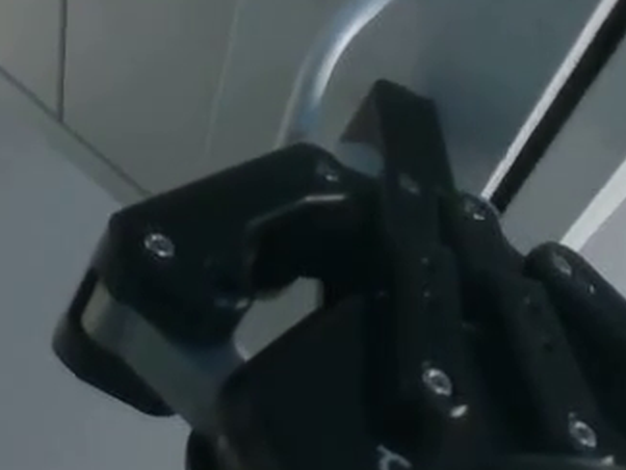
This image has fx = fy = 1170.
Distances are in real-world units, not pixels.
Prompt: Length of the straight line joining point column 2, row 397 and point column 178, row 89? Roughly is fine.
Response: about 919 mm

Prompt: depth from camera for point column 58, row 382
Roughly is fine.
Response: about 1205 mm

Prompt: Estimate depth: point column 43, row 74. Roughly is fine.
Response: about 413 mm

